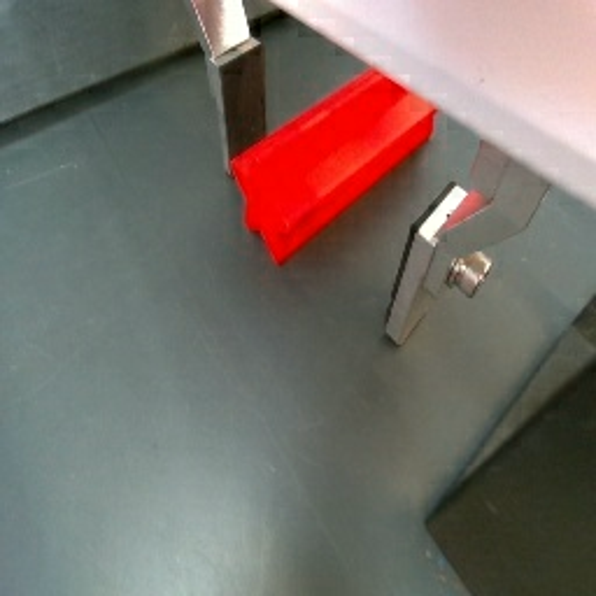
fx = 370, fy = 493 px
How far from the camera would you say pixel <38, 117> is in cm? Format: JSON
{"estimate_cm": 18.1}

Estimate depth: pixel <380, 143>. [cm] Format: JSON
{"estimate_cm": 14.6}

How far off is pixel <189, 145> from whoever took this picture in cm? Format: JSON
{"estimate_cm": 17.8}

